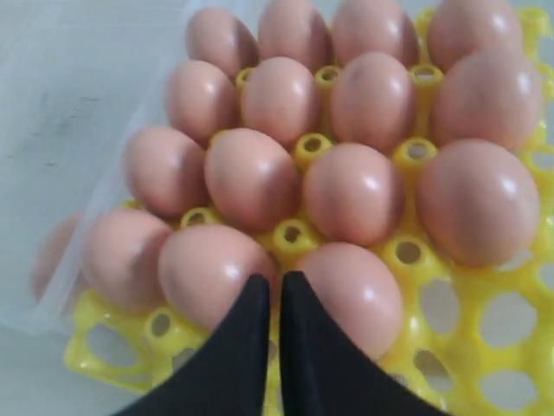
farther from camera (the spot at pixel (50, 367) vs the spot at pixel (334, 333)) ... The spot at pixel (50, 367).
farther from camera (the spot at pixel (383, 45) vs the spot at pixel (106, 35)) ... The spot at pixel (106, 35).
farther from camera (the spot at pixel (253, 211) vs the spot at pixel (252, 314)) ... The spot at pixel (253, 211).
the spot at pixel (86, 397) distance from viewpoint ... 21.7 cm.
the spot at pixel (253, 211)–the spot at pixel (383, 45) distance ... 8.3 cm.
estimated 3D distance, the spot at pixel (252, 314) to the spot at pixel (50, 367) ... 18.9 cm.
